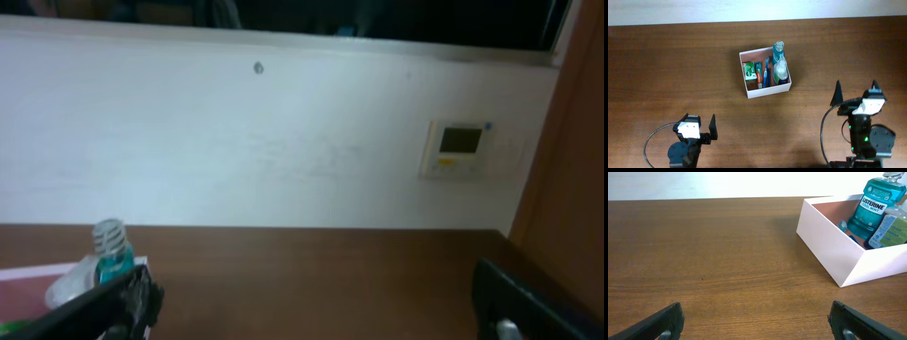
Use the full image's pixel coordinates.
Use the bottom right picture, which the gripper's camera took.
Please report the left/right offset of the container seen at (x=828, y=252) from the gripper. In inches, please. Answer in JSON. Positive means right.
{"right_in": 5.5}

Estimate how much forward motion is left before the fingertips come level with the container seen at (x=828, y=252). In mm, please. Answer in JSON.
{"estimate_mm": 204}

